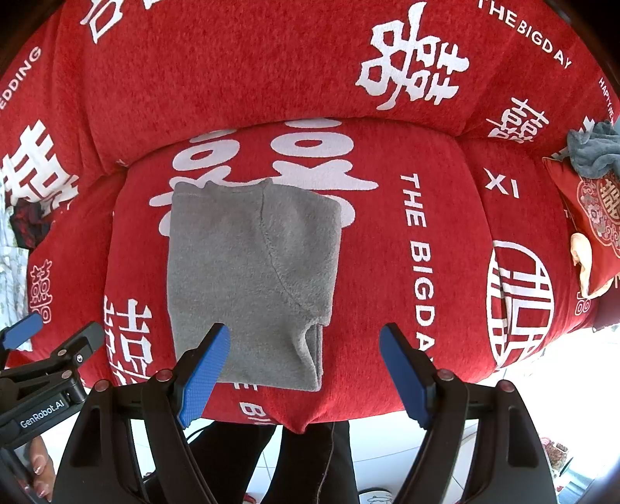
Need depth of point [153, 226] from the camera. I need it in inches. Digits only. 15
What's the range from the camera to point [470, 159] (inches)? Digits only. 16
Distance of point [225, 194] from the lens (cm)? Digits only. 33
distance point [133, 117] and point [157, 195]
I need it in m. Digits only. 0.16
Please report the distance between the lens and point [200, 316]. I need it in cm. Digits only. 29
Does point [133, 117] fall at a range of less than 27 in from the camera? Yes.
